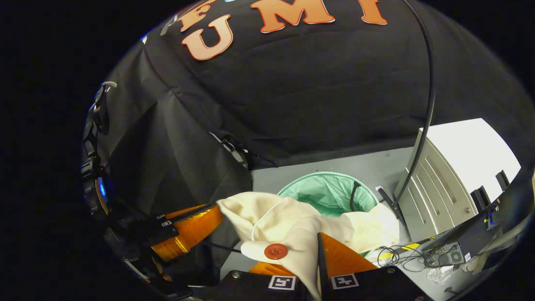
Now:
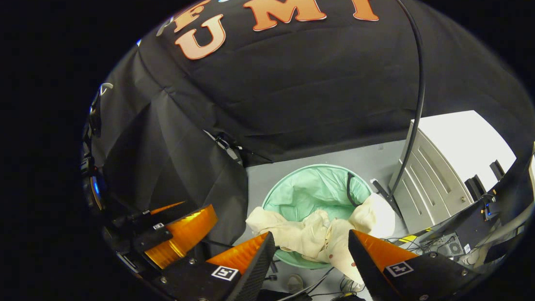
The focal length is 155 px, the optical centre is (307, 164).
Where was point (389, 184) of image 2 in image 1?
[394, 192]
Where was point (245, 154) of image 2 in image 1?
[251, 157]
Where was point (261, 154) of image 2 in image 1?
[267, 158]
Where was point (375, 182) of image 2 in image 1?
[380, 190]
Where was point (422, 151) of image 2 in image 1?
[429, 159]
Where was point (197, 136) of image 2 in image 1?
[203, 138]
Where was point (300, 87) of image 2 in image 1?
[307, 91]
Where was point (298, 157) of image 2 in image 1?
[304, 162]
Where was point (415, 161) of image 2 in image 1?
[421, 170]
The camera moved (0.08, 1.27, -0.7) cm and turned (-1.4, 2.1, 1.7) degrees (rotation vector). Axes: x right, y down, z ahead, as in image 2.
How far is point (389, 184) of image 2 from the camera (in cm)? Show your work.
Match in image 1: (394, 192)
Lens distortion: too large to triangulate
Depth: about 82.3 cm
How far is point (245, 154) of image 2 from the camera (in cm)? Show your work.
Match in image 1: (251, 157)
Lens distortion: small
With the camera's turn undone = (251, 157) rotated by (1.4, -2.1, -1.7) degrees = (244, 155)
Disparity in x = 244 - 245 = -1 px, too small to triangulate
Depth: about 106.7 cm
